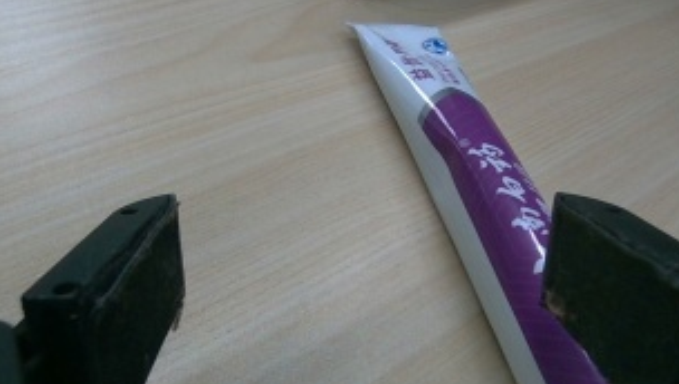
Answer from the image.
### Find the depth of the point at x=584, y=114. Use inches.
about 8.7 inches

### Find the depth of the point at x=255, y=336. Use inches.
about 5.2 inches

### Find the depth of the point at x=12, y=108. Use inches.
about 6.4 inches

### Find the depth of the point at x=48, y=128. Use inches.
about 6.4 inches

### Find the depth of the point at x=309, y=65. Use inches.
about 8.2 inches

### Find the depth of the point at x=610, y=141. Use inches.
about 8.4 inches

